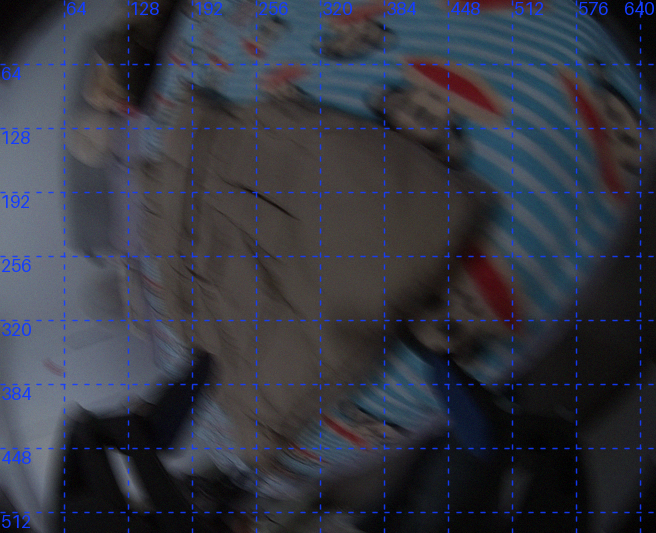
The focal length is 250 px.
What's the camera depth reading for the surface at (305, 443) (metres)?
0.241 m or so.
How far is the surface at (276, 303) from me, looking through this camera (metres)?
About 0.185 m.
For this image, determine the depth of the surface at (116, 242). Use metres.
That's 1.477 m.
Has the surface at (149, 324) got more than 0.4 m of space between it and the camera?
Yes
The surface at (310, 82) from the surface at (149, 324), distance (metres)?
That's roughly 1.227 m.
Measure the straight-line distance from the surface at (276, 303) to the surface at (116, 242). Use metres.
approx 2.054 m
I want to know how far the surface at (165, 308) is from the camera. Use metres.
Somewhere near 0.530 m.
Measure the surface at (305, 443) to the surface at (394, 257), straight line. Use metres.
That's roughly 0.236 m.
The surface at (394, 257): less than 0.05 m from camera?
No
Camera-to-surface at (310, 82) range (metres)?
Somewhere near 0.179 m.
